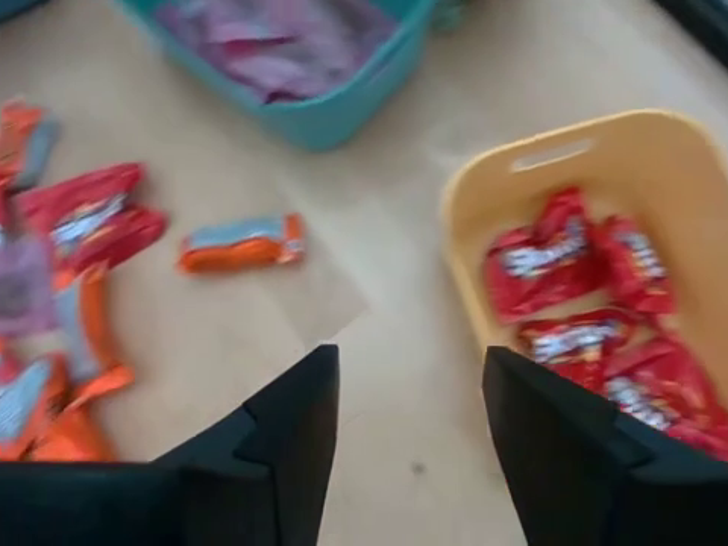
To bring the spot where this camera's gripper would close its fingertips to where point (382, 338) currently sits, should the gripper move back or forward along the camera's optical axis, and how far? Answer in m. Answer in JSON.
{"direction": "forward", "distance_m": 0.193}

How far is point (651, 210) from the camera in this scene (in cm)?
28.5

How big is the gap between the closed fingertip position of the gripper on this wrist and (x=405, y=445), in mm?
196

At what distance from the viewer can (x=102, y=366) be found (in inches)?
11.21

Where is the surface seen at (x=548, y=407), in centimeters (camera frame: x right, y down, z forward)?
(2.8, 2.1, 7.5)

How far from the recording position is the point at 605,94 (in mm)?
336

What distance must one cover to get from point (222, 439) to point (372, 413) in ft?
0.78

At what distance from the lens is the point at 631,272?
0.871ft

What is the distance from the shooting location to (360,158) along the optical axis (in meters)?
0.33

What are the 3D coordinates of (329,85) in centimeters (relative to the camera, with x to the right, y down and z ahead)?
(-2.3, -12.4, 32.3)

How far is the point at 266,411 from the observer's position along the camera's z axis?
71mm

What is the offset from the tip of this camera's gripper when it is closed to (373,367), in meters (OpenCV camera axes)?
(-0.006, 0.039, 0.189)

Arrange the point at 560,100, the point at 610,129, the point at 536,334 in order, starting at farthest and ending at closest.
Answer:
the point at 560,100 → the point at 536,334 → the point at 610,129

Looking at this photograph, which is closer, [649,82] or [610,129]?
[610,129]

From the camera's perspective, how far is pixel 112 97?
35.0 centimetres

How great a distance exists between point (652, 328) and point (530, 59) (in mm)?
201

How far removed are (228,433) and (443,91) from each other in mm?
323

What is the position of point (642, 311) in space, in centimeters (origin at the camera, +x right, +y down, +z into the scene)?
(15.5, 2.2, 26.8)

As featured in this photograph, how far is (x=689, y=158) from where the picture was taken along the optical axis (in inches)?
9.89

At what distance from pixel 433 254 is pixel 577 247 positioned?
0.09 m

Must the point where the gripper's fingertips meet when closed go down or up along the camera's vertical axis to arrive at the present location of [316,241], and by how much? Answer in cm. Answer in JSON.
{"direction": "up", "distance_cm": 4.0}

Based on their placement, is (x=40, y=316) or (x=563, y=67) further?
(x=563, y=67)

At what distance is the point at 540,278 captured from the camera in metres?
0.29

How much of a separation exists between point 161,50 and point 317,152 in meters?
0.14

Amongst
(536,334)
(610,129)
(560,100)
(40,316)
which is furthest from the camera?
(560,100)

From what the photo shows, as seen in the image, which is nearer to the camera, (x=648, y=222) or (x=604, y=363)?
(x=604, y=363)

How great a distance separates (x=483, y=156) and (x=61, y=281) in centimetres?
26.5
